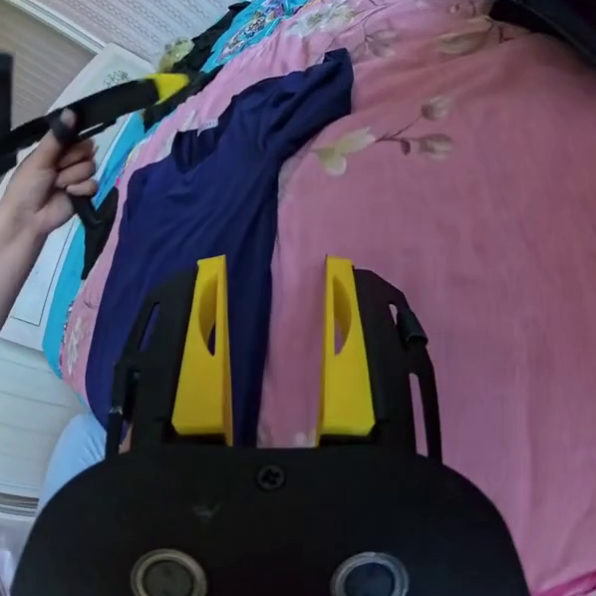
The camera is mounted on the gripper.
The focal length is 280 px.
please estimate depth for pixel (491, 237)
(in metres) ~0.152 metres
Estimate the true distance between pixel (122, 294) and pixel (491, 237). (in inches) ~20.7 inches
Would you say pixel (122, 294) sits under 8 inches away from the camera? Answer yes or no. No
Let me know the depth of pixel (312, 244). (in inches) ~9.4 inches
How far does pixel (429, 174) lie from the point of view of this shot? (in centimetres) ~18.5 centimetres
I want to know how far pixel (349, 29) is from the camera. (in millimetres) ~276 millimetres
